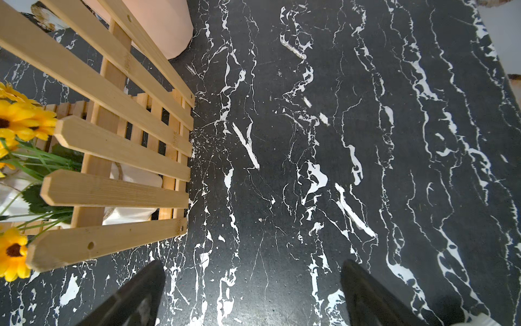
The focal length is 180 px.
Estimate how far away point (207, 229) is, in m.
0.261
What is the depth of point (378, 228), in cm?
22.7
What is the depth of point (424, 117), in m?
0.243
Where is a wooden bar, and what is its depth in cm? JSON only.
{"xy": [69, 188], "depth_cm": 12.1}
